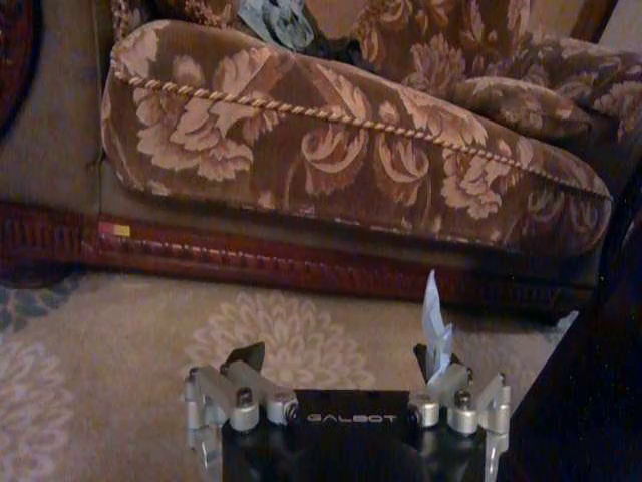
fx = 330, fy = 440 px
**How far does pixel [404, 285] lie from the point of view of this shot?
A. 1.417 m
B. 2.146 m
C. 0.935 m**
C

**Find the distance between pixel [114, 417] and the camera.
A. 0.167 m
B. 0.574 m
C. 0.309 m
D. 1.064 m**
B

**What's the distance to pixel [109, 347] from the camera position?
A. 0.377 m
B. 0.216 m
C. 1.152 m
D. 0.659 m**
D

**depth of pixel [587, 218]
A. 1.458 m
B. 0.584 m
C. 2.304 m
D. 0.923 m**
D

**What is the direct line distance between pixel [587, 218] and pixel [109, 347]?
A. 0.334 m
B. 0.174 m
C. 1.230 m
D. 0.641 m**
C

